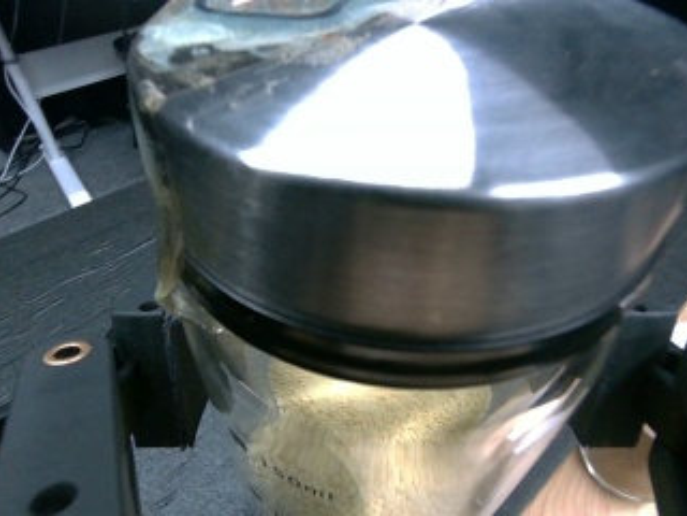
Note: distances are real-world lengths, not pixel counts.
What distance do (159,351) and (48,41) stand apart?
7.023ft

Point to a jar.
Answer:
[413, 267]

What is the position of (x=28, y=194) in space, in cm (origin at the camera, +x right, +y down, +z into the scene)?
(-117.0, -23.6, 169.2)

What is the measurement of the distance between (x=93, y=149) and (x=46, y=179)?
0.21 m

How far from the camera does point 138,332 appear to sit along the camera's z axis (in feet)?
0.25

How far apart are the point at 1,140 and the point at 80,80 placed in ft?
1.43

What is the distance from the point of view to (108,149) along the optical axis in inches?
69.79

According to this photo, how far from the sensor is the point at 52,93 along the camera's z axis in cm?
165.8

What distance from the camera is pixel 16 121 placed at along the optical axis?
1808 millimetres

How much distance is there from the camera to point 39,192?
1700mm

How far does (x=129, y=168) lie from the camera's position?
167.1 centimetres

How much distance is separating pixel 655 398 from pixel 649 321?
13 mm

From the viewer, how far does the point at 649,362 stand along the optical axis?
0.08 meters

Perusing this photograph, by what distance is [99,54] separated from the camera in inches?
66.84

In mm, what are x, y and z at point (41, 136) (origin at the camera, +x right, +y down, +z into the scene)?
(-1094, -440, 1651)
